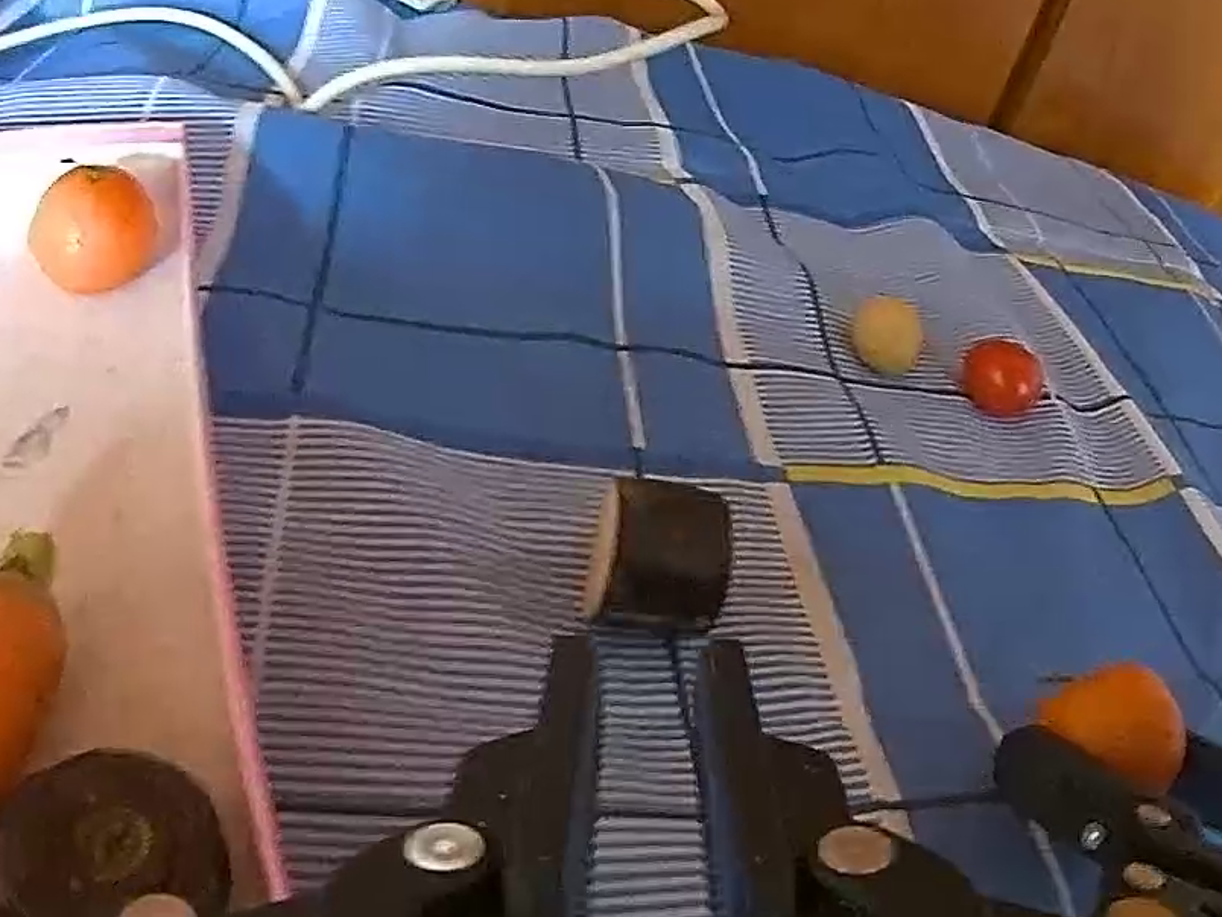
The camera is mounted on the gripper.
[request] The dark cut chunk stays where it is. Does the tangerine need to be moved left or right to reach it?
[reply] right
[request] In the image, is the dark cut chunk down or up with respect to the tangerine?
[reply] down
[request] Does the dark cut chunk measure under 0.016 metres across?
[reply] No
